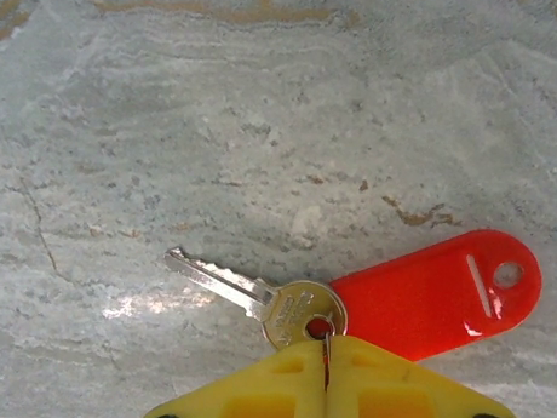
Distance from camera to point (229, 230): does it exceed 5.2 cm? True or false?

true

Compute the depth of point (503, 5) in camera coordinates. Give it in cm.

7.8

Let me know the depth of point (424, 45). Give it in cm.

8.2

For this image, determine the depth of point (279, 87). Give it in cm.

8.7

